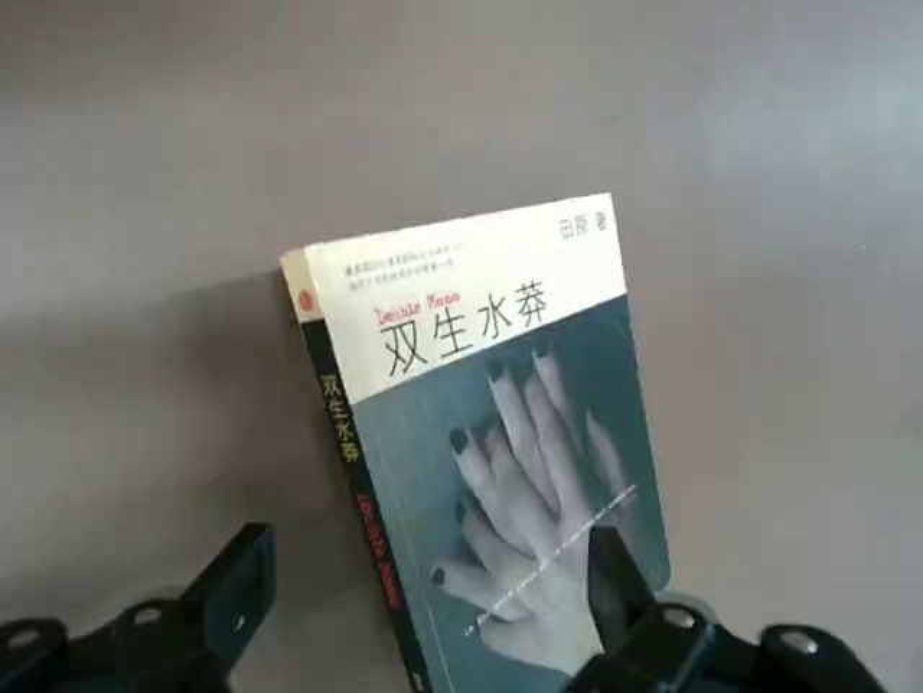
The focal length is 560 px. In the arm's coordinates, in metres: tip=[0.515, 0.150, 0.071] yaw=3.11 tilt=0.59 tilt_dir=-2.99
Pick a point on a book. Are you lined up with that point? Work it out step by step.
Book: at (469, 342)
Spot straight below the gripper: (389, 509)
Gap right in the picture ≈ 0.038 m
Gap up in the picture ≈ 0.054 m
Picture right, in the arm's axes = (cos(yaw), sin(yaw)) = (cos(3.11), sin(3.11)) = (-1.000, 0.032)
Picture up, in the arm's axes = (-sin(yaw), cos(yaw)) = (-0.032, -1.000)
Move = gap right × picture right + gap up × picture up = 0.038 × (-1.000, 0.032) + 0.054 × (-0.032, -1.000) = (-0.040, -0.053) m
Target = tip + move = (0.515, 0.150) + (-0.040, -0.053) = (0.475, 0.097) m
Length of the move = √((-0.040)² + (-0.053)²) = 0.066 m
Lined up (within 0.02 m)? 0.066 ≥ 0.02, so no
